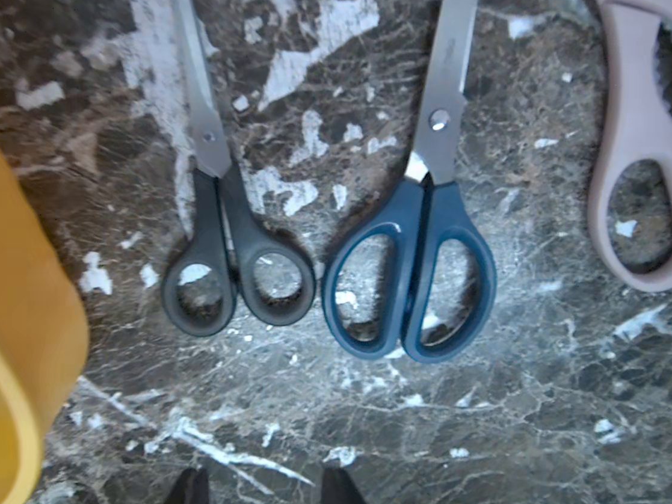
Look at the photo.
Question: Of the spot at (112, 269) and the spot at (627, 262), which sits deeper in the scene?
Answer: The spot at (627, 262), it's more distant.

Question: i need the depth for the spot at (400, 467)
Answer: Roughly 8.3 inches from the viewpoint.

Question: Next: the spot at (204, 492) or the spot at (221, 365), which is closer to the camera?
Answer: The spot at (204, 492).

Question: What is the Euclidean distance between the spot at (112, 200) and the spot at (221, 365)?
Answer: Somewhere around 3.3 inches.

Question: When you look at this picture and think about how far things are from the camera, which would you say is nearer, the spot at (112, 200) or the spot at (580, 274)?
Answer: It looks like the spot at (112, 200) is nearer.

